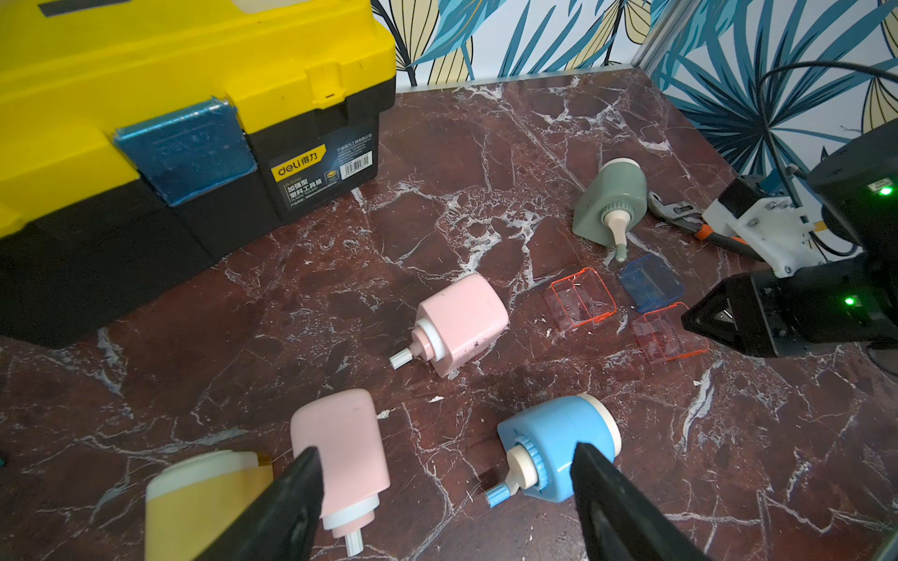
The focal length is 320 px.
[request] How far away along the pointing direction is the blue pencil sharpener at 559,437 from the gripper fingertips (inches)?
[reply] 3.5 in forward.
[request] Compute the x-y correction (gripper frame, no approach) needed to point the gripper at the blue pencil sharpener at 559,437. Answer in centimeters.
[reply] Shift 7.9 cm right and 10.8 cm down.
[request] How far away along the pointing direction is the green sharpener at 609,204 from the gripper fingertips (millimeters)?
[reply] 298 mm from the fingertips.
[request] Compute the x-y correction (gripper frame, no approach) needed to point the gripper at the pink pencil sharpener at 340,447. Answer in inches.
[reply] The gripper should go 2.7 in left and 3.7 in down.
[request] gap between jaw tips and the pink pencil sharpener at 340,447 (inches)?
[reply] The pink pencil sharpener at 340,447 is 5.4 in away.
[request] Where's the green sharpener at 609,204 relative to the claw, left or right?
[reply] Looks like right.
